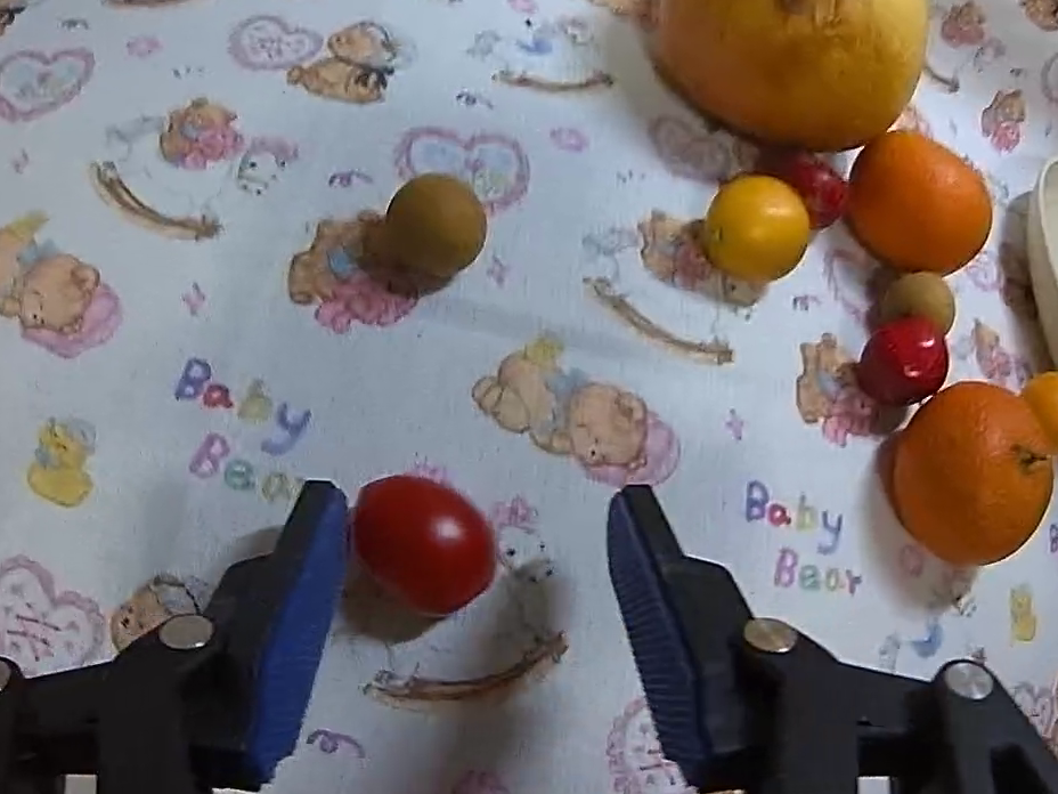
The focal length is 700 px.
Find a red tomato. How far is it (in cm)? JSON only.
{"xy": [422, 537], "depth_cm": 11.6}
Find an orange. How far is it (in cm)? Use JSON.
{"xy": [790, 13], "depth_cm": 16.1}
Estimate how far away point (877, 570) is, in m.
0.152
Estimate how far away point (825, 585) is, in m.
0.147
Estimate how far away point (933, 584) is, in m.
0.153
